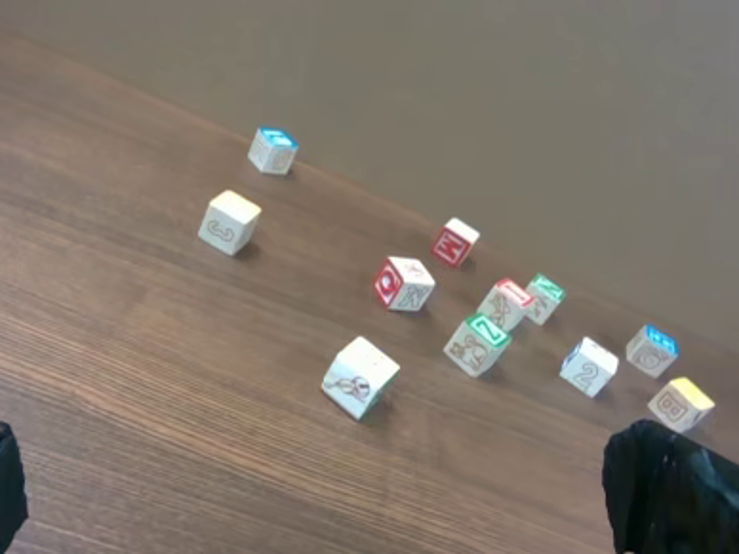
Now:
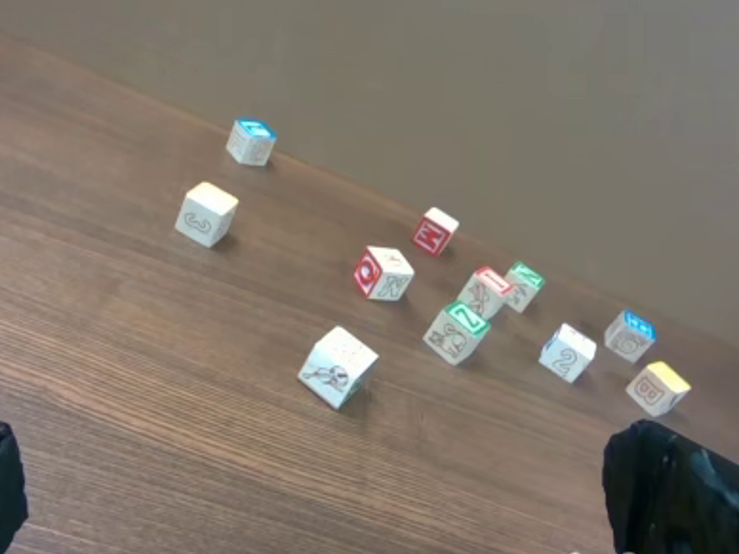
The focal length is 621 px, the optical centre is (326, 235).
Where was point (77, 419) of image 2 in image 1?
[103, 425]
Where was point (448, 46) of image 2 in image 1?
[471, 58]
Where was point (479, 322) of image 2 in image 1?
[499, 335]
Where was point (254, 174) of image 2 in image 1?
[275, 182]
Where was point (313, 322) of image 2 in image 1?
[334, 332]
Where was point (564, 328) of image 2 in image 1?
[585, 341]
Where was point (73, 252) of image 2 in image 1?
[99, 258]
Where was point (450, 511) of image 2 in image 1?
[472, 525]
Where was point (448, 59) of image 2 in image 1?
[470, 71]
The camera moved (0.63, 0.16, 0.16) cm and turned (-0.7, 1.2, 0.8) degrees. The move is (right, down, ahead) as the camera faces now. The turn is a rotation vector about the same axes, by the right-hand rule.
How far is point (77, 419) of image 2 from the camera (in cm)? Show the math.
In image 1: (103, 425)
Lens distortion: small
Corrected for the turn = (103, 425) rotated by (0.7, -1.2, -0.8) degrees = (92, 421)
Shift in x = 92 - 77 = 15 px
Pixels from centre = 92 - 326 = -234 px
Depth = (focal length · move right - pixels from centre · move ahead) / shift = (621 · 0.63 - (-234) · 0.16) / 15 = (391.23 - (-37.44)) / 15 = 428.67 / 15 = 28.6 cm
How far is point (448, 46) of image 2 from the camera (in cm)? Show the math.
In image 1: (471, 58)
Lens distortion: small
Corrected for the turn = (471, 58) rotated by (0.7, -1.2, -0.8) degrees = (455, 49)
Shift in x = 455 - 448 = 7 px, too small to triangulate
Depth ≈ 56.0 cm
